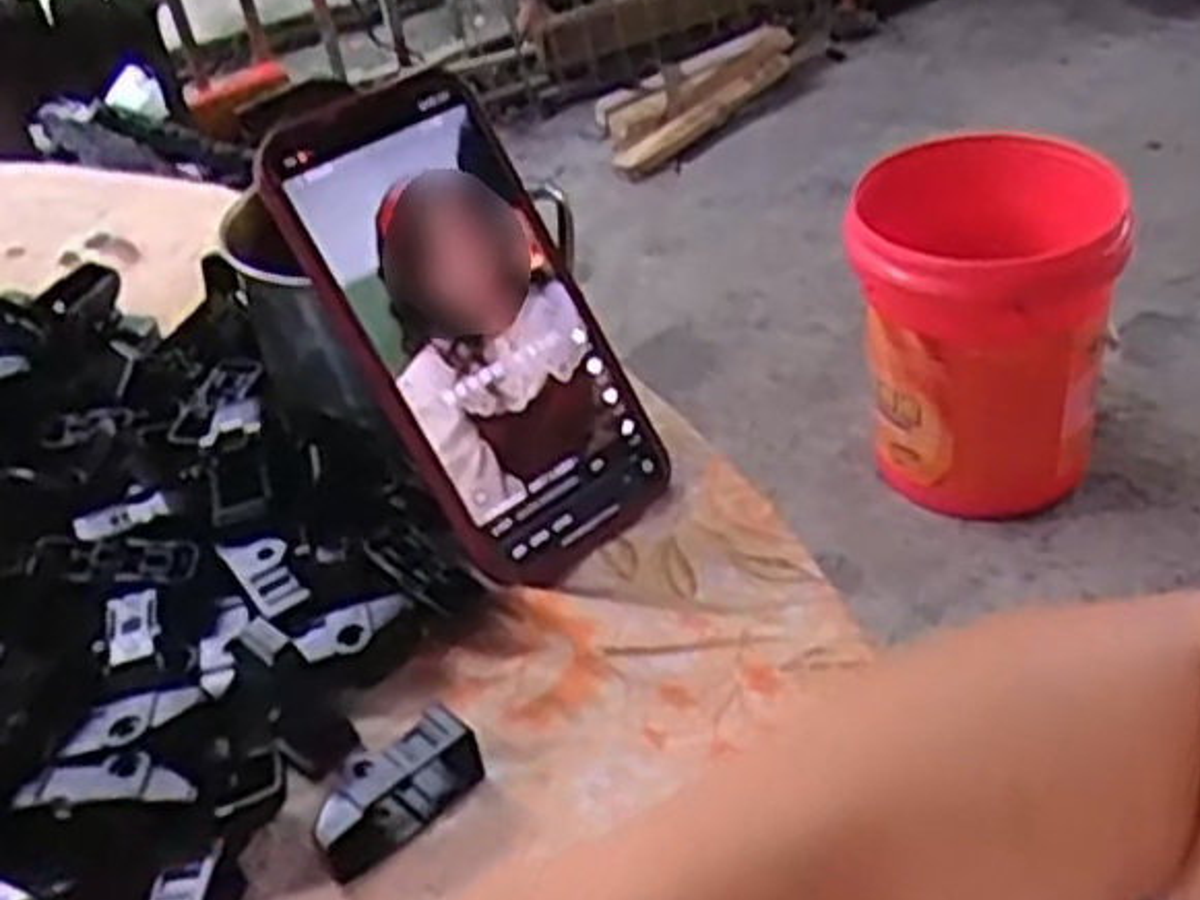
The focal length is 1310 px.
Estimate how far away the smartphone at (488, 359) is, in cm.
41.4
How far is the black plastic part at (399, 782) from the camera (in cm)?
35.4
